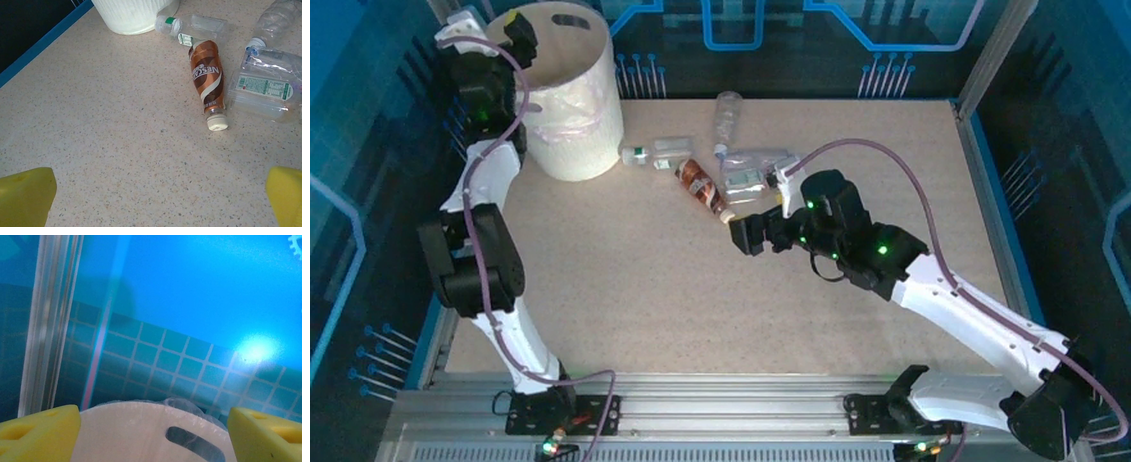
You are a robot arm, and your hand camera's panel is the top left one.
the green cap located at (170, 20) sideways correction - 0.03 m to the right
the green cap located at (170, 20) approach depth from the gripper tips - 0.43 m
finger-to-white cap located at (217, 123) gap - 0.26 m
